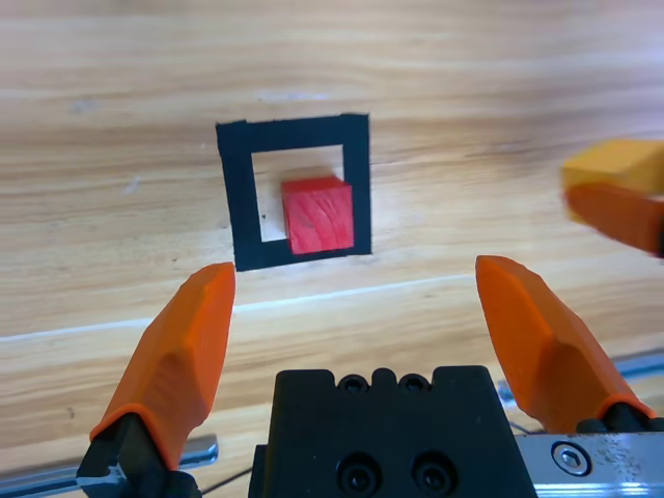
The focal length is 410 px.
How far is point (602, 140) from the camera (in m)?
0.320
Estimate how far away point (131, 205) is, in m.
0.268
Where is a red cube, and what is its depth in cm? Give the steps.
Location: (319, 216)
Endpoints: (284, 218), (352, 210)
Size in the image = sqrt((352 - 284)^2 + (218 - 210)^2) = 68 px
Real size ≈ 4.3 cm
Distance from the camera = focal length * real size / size in the image = 410 * 4.3 / 68 = 25.9 cm
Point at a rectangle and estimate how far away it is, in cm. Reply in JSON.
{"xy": [236, 198], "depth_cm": 28.0}
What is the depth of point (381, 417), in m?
0.070
